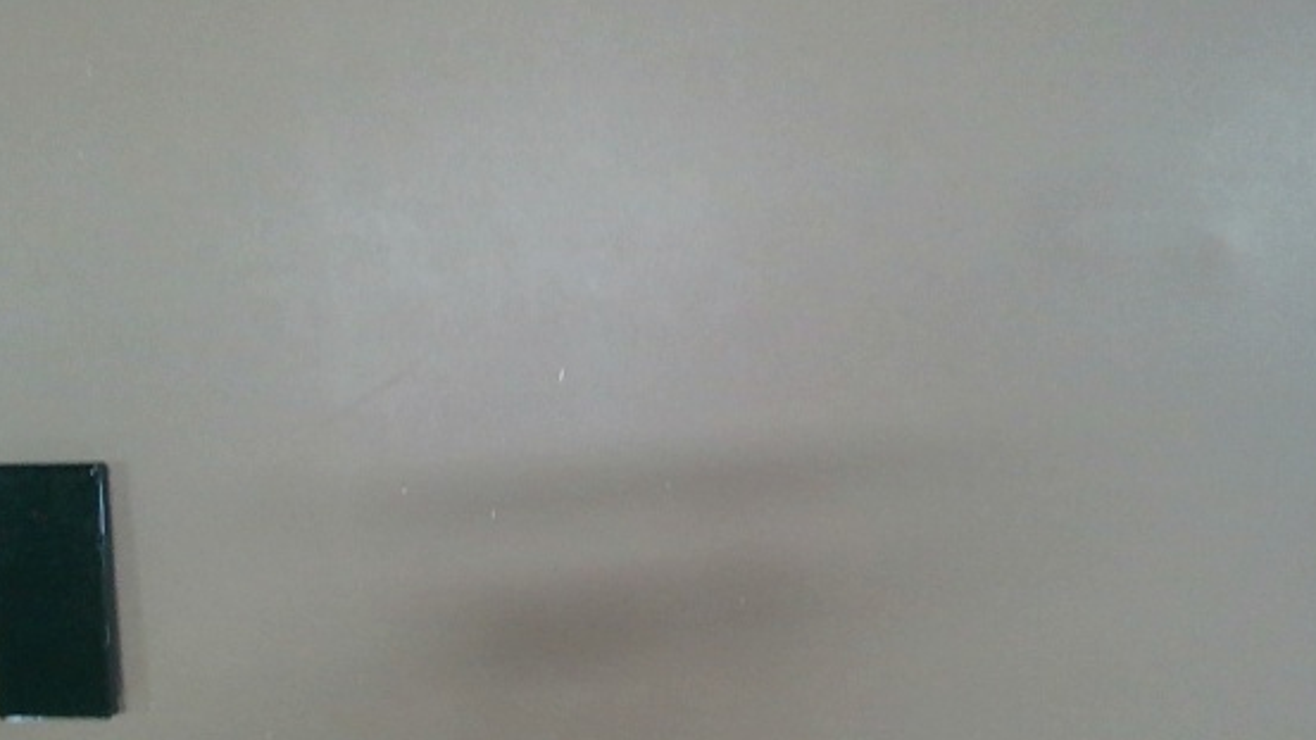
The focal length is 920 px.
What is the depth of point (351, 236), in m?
0.540
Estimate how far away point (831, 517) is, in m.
0.564
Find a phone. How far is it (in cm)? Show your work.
Pixel: (48, 557)
Endpoints: (43, 464), (58, 716)
Span in pixels = √((58 - 43)² + (716 - 464)²) = 252 px
Physical span ≈ 15.4 cm
Depth = focal length · physical span / span in pixels = 920 · 15.4 / 252 = 56.2 cm
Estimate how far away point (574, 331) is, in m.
0.549
